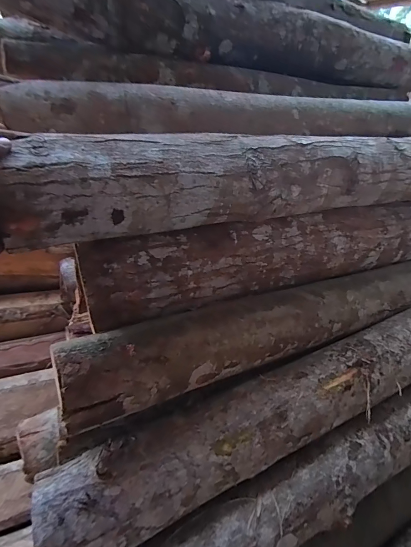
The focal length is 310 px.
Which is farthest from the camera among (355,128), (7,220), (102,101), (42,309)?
(42,309)

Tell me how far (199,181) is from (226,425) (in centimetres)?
35.0

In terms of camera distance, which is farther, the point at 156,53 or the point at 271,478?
the point at 156,53

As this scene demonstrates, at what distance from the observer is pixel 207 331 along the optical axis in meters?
0.486

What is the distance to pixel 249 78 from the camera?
2.159 feet

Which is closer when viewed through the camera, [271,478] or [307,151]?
[271,478]

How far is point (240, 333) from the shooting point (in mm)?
503

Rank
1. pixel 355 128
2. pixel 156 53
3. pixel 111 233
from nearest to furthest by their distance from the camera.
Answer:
pixel 111 233 → pixel 156 53 → pixel 355 128

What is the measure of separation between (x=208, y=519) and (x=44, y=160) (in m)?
0.495

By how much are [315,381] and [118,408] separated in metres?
0.303

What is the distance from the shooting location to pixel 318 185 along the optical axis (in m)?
0.539

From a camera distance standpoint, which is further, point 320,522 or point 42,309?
point 42,309

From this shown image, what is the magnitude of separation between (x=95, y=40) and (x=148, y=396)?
651 millimetres

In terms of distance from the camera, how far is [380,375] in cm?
53.4

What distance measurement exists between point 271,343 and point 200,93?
470 mm

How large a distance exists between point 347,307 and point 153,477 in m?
0.443

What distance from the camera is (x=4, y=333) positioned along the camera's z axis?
104.0 cm

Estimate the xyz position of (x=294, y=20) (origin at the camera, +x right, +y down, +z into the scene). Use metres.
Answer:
(0.215, -0.611, 0.683)

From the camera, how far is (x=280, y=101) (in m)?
0.618

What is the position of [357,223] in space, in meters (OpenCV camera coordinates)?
(0.353, -0.119, 0.675)

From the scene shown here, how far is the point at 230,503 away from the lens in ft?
1.451

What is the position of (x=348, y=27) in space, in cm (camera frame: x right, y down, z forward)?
(38.3, -65.8, 74.7)

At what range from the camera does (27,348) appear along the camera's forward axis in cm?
103.6
